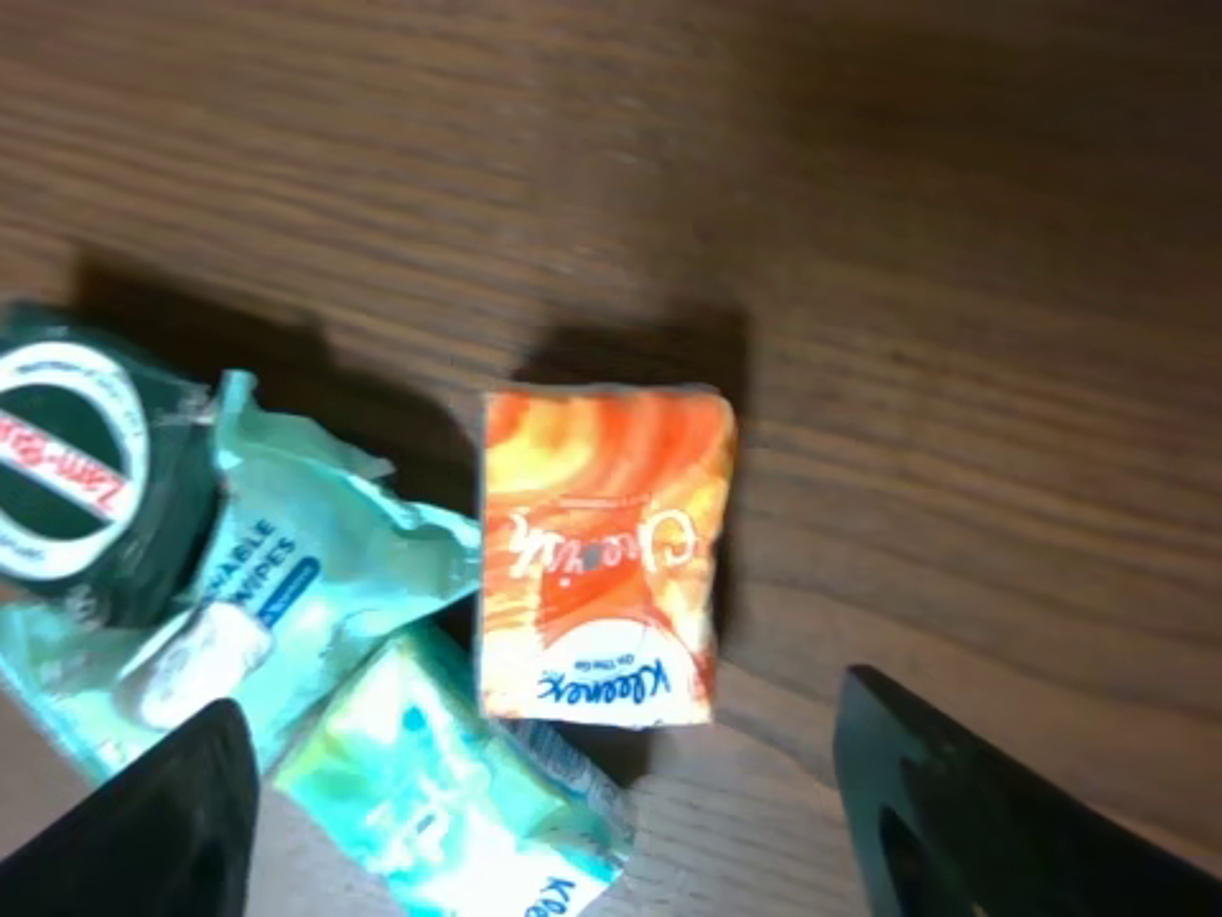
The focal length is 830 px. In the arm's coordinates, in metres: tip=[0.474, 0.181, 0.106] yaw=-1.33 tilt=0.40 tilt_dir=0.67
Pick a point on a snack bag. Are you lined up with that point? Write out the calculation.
Snack bag: at (334, 561)
Where the gripper would land: (589, 596)
Gap right in the picture: about -0.054 m
Gap up in the picture: about 0.006 m
Picture right, in the arm's axes = (cos(yaw), sin(yaw)) = (cos(-1.33), sin(-1.33)) = (0.238, -0.971)
Picture up, in the arm's axes = (-sin(yaw), cos(yaw)) = (0.971, 0.238)
Move = gap right * picture right + gap up * picture up = -0.054 * (0.238, -0.971) + 0.006 * (0.971, 0.238) = (-0.007, 0.054) m
Goal = tip + move = (0.474, 0.181) + (-0.007, 0.054) = (0.467, 0.235) m
Length of the move = sqrt((-0.007)^2 + 0.054^2) = 0.054 m
Lined up (within 0.02 m)? 0.054 >= 0.02, so no
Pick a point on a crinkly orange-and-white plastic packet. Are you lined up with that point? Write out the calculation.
Crinkly orange-and-white plastic packet: at (607, 457)
Where the gripper would land: (589, 596)
Gap right in the picture: about 0.004 m
Gap up in the picture: about 0.029 m
Picture right, in the arm's axes = (cos(yaw), sin(yaw)) = (cos(-1.33), sin(-1.33)) = (0.238, -0.971)
Picture up, in the arm's axes = (-sin(yaw), cos(yaw)) = (0.971, 0.238)
Move = gap right * picture right + gap up * picture up = 0.004 * (0.238, -0.971) + 0.029 * (0.971, 0.238) = (0.029, 0.003) m
Goal = tip + move = (0.474, 0.181) + (0.029, 0.003) = (0.503, 0.184) m
Length of the move = sqrt(0.029^2 + 0.003^2) = 0.029 m
Lined up (within 0.02 m)? 0.029 >= 0.02, so no
